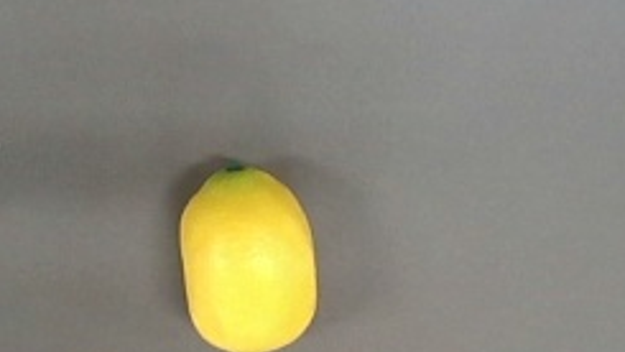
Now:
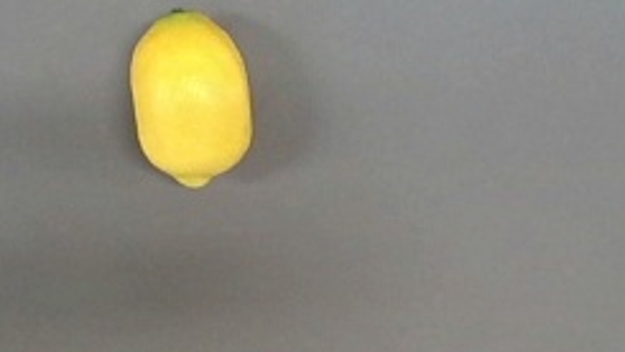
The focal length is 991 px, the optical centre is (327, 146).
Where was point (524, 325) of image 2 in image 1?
out of view
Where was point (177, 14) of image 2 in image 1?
[233, 172]
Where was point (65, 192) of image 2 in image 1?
[97, 344]
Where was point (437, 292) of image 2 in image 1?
out of view
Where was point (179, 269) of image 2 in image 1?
out of view
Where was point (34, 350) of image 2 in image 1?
out of view
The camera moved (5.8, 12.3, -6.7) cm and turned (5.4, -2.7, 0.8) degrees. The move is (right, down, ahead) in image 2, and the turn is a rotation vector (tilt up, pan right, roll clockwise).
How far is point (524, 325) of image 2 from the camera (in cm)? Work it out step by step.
Same point in image 1: out of view, so can't triangulate
Depth ≈ 57.4 cm
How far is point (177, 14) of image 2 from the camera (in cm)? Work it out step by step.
Same point in image 1: (233, 172)
Lens distortion: small
Without the rotation = (233, 172) rotated by (-5.4, 2.7, -0.8) degrees = (281, 267)
Disparity in y = 267 - 14 = 253 px
Pixels from centre = 267 - 146 = 121 px
Depth = (focal length * move down - pixels from centre * move ahead) / disparity = (991 * 12.3 - 121 * (-6.7)) / 253 = (12189.3 - (-810.7)) / 253 = 13000 / 253 = 51.4 cm
